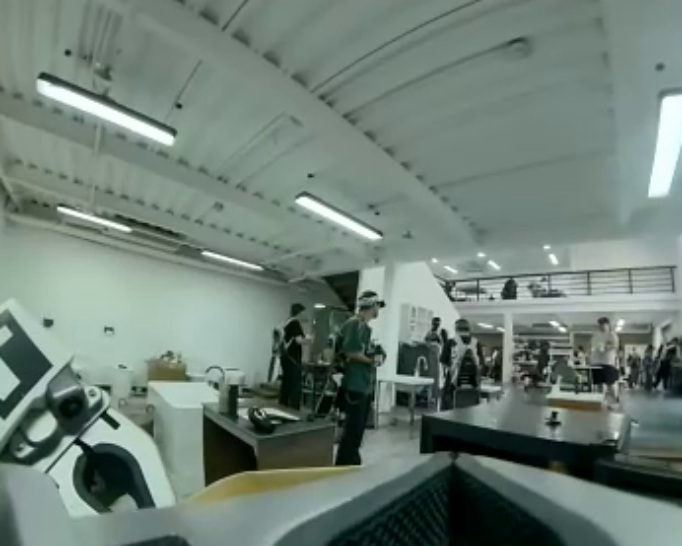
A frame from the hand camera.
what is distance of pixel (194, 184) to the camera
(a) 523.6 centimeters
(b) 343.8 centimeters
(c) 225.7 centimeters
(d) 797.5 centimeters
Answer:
b
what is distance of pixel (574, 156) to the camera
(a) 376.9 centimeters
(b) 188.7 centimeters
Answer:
b
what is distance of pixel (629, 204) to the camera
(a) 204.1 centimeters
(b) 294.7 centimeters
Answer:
a
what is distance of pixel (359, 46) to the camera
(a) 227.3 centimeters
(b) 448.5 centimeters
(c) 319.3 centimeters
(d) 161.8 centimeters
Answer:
d
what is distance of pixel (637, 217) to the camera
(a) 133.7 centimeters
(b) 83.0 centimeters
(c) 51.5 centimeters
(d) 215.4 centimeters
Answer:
d
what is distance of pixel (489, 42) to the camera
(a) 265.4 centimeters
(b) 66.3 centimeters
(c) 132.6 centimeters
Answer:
c
